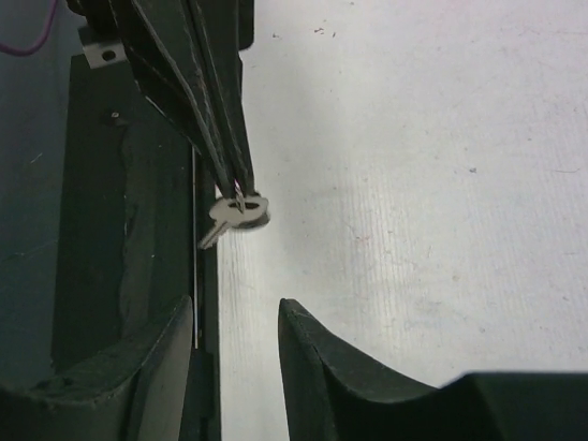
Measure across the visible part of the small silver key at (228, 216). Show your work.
Real size ≈ 1.4 cm
Opposite edges: (219, 199), (235, 228)
Size in pixels = √((235 - 219)² + (228 - 199)²) = 33 px
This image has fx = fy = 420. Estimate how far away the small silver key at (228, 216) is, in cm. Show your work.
Depth = focal length · real size / size in pixels = 420 · 1.4 / 33 = 17.8 cm
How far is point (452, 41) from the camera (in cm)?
38.1
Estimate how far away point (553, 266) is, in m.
0.320
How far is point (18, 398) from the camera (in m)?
0.040
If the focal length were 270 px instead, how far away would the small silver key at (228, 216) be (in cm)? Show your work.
Depth = focal length · real size / size in pixels = 270 · 1.4 / 33 = 11.5 cm
